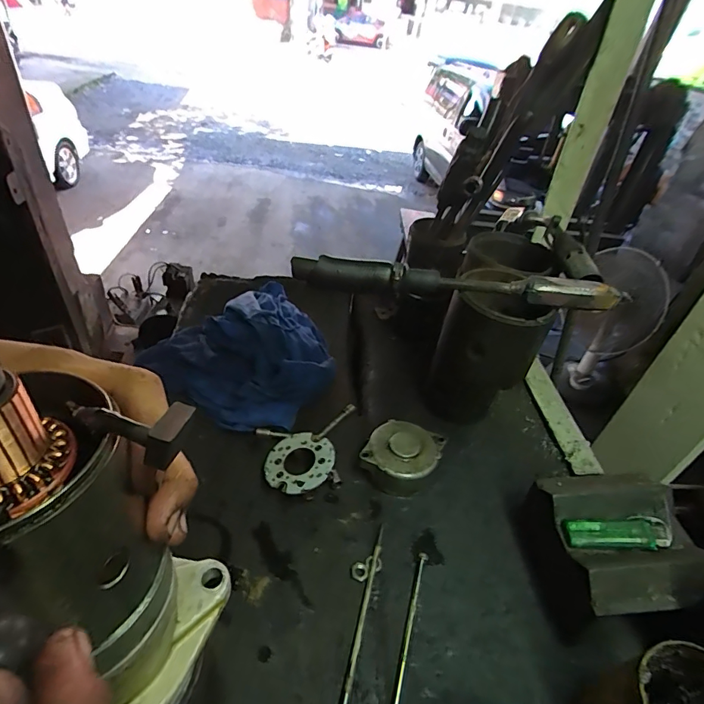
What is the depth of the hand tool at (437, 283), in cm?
36.8
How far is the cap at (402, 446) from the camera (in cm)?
48.8
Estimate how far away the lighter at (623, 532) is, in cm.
36.7
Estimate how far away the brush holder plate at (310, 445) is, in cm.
49.2
